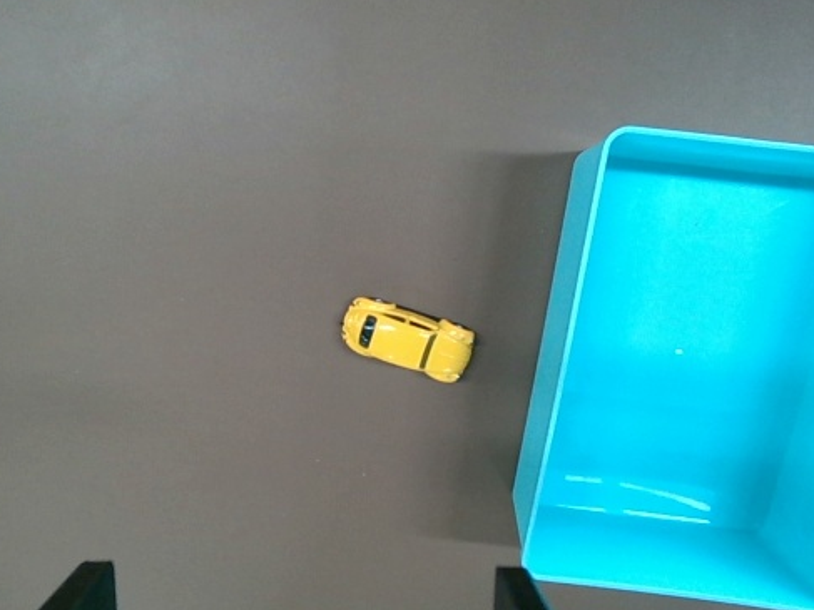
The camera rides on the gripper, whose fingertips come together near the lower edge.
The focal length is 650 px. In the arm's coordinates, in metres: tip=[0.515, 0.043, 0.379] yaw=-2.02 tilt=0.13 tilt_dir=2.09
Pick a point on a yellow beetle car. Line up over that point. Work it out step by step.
Yellow beetle car: at (380, 330)
Going straight down, the gripper lands at: (367, 322)
Gap right in the picture ≈ 0.009 m
Gap up in the picture ≈ -0.006 m
Picture right, in the arm's axes = (cos(yaw), sin(yaw)) = (cos(-2.02), sin(-2.02)) = (-0.434, -0.901)
Picture up, in the arm's axes = (-sin(yaw), cos(yaw)) = (0.901, -0.434)
Move = gap right * picture right + gap up * picture up = 0.009 * (-0.434, -0.901) + (-0.006) * (0.901, -0.434) = (-0.009, -0.006) m
Target = tip + move = (0.515, 0.043) + (-0.009, -0.006) = (0.506, 0.037) m
Distance to move = sqrt((-0.009)^2 + (-0.006)^2) = 0.011 m
Lined up before the move (within 0.02 m)? 0.011 < 0.02, so yes
